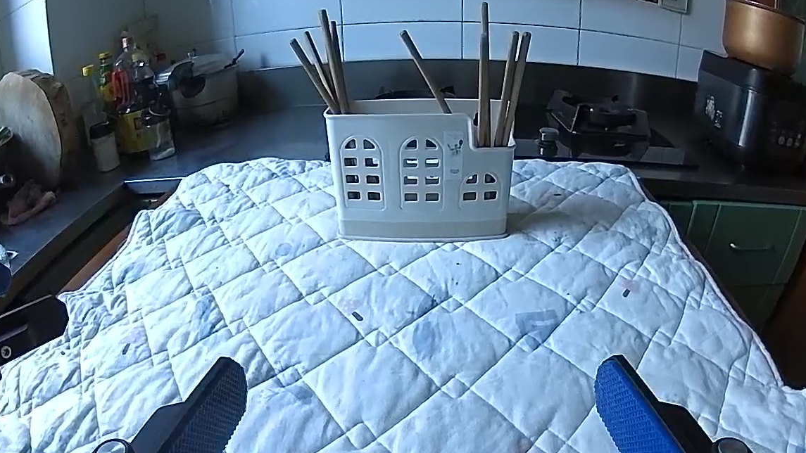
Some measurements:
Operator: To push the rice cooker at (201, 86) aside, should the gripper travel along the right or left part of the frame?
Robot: Left.
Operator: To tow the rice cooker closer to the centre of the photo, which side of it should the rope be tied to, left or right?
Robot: Right.
